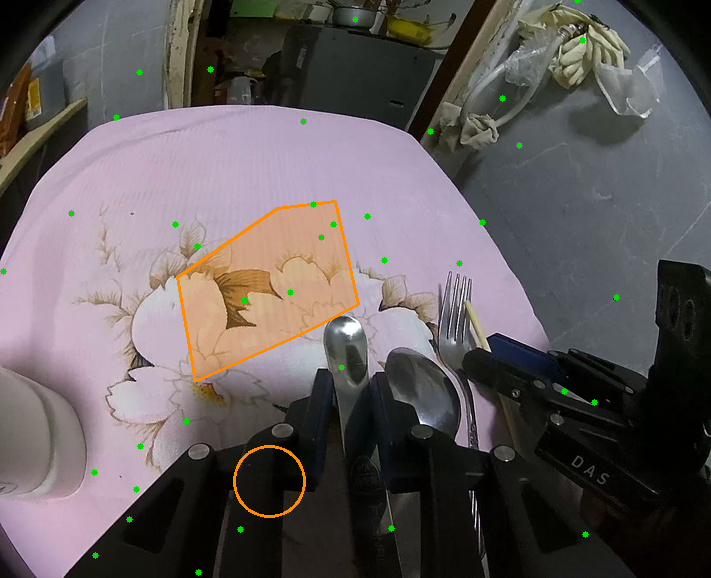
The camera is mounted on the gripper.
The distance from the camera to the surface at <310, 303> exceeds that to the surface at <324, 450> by 6 centimeters.
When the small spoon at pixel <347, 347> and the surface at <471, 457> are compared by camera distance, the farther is the small spoon at pixel <347, 347>.
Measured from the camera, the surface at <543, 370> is 13 centimeters away.
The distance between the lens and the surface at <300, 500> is 9 centimeters.
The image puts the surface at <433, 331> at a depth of 16 centimeters.
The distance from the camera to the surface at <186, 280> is 12 centimeters.
